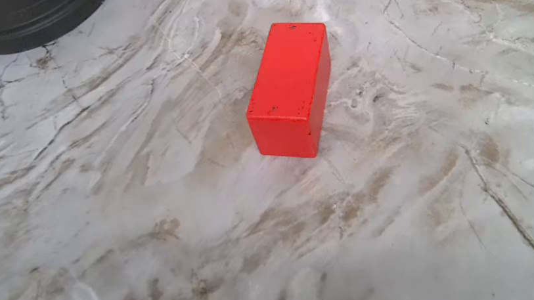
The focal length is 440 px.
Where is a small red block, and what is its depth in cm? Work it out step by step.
Position in the image: (293, 79)
Opposite edges: (279, 155), (299, 23)
Size in the image = √((299 - 279)² + (155 - 23)²) = 134 px
Real size ≈ 6.2 cm
Depth = focal length × real size / size in the image = 440 × 6.2 / 134 = 20.4 cm
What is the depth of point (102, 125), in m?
0.240
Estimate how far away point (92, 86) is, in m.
0.258
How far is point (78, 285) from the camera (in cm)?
18.8
